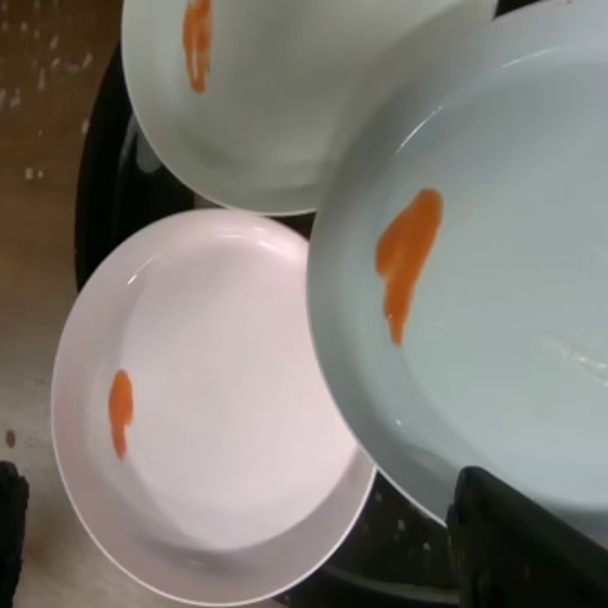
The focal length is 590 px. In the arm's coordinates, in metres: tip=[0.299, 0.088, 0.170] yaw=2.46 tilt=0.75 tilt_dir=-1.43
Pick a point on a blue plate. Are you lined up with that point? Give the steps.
Blue plate: pixel (605, 262)
Going straight down, the gripper lands at: (471, 389)
Offset right in the image ≈ 0.045 m
Offset up in the image ≈ 0.047 m
Image right, in the arm's axes = (cos(yaw), sin(yaw)) = (cos(2.46), sin(2.46)) = (-0.777, 0.630)
Image up, in the arm's axes = (-sin(yaw), cos(yaw)) = (-0.630, -0.777)
Move = offset right * image right + offset up * image up = 0.045 * (-0.777, 0.630) + 0.047 * (-0.630, -0.777) = (-0.065, -0.008) m
Goal = tip + move = (0.299, 0.088) + (-0.065, -0.008) = (0.234, 0.080) m
Length of the move = sqrt((-0.065)^2 + (-0.008)^2) = 0.065 m
Lined up (within 0.02 m)? 0.065 >= 0.02, so no
